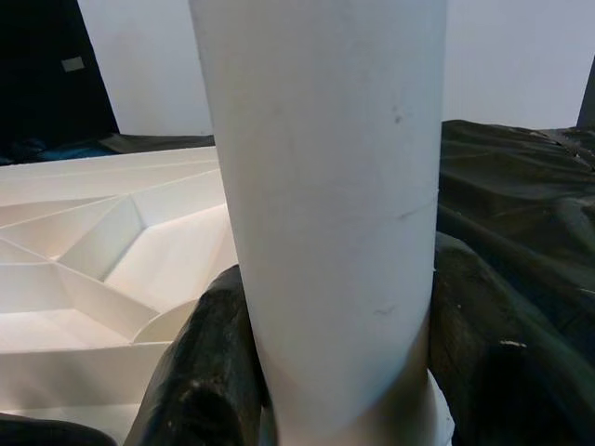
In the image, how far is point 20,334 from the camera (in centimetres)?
19.8

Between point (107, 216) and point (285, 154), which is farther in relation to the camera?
point (107, 216)

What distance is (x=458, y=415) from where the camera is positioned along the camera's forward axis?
6.4cm

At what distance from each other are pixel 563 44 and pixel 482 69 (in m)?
0.095

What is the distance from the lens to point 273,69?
0.051 metres

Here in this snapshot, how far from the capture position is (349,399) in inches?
2.54

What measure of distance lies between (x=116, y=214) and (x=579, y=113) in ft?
1.836

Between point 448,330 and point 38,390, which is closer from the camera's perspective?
point 448,330

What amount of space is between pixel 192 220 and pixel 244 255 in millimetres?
261

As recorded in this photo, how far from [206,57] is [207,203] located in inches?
11.01

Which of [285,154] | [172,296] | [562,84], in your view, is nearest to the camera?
[285,154]

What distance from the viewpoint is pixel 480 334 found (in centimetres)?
5.6

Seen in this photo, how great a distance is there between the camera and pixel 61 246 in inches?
10.30

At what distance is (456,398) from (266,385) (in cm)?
3.3

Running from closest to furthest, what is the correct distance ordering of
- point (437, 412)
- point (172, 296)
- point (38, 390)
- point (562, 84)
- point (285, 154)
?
point (285, 154) → point (437, 412) → point (38, 390) → point (172, 296) → point (562, 84)

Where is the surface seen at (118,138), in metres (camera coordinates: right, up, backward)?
(-0.300, 0.133, -0.636)

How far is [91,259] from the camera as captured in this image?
0.241 m

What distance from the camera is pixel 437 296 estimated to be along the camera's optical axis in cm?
6.5

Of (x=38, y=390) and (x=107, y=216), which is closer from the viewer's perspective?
(x=38, y=390)

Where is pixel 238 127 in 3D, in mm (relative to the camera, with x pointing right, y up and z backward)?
(-8, 13, -55)

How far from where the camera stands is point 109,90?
68.0cm

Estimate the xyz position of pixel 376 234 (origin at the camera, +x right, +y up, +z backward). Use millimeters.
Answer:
(12, -2, -55)

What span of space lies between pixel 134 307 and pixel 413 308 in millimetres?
167
